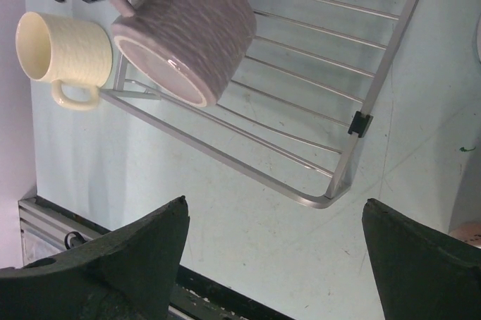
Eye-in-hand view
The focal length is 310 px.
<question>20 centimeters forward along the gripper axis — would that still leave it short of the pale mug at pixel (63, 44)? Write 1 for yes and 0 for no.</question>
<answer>1</answer>
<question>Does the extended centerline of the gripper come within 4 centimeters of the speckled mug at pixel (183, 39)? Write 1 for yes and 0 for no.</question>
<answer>0</answer>
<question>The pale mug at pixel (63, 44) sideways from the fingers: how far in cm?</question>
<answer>Left by 28.6 centimeters</answer>
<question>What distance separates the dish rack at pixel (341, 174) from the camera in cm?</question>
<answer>About 25.9 centimeters</answer>
